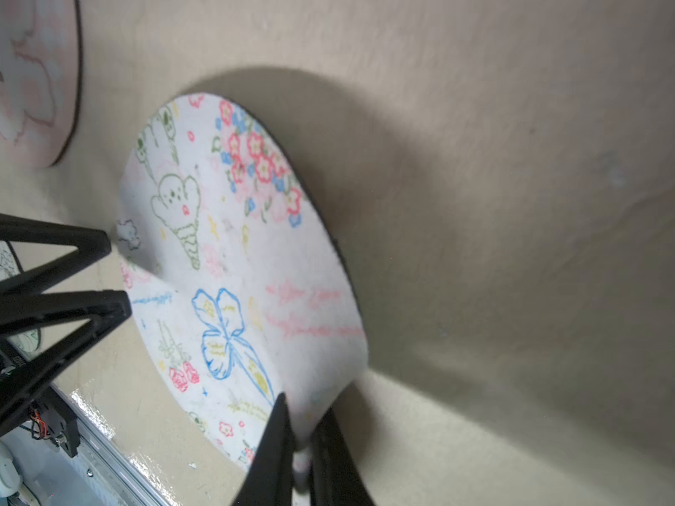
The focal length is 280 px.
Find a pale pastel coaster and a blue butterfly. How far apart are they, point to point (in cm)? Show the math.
Pale pastel coaster: at (246, 315), depth ≈ 11.9 cm
Blue butterfly: at (227, 350), depth ≈ 13.4 cm
Gap across the image ≈ 2.2 cm
Depth gap = 13.4 − 11.9 = 1.5 cm
Distance = √(gap across the image² + depth gap²) = √(2.2² + 1.5²) = 2.7 cm
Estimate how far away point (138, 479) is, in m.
0.272
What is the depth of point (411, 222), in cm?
8.4
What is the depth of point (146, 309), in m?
0.164
